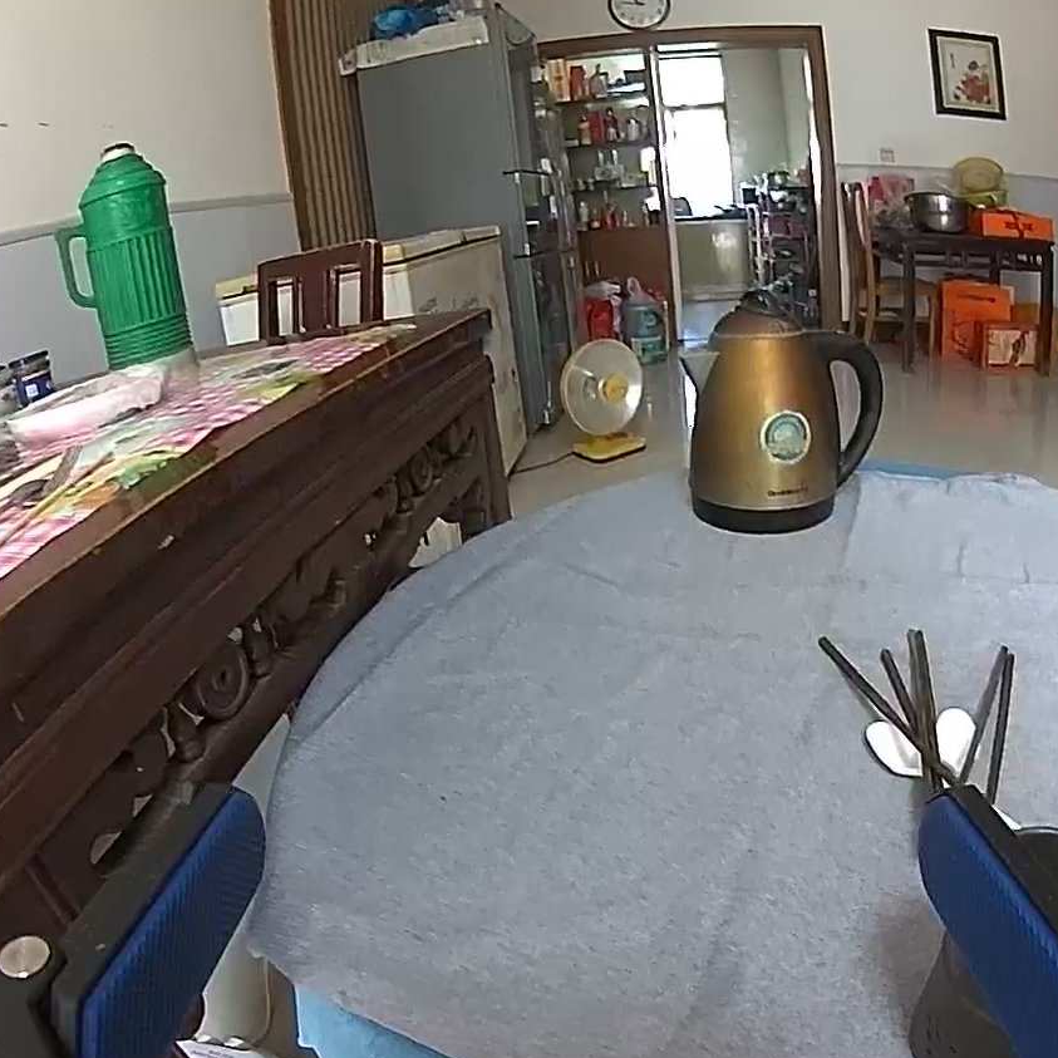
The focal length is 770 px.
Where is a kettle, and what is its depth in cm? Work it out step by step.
Position in the image: (772, 464)
Opposite edges: (761, 532), (805, 331)
Size in the image = sqrt((805 - 761)**2 + (532 - 331)**2) = 206 px
Physical size ~ 21.0 cm
Distance = focal length * physical size / size in the image = 770 * 21.0 / 206 = 78.5 cm
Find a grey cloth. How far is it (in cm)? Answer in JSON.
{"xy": [590, 833], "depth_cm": 43.4}
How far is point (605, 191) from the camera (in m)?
4.40
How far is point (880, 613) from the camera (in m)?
0.61
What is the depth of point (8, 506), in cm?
45.6
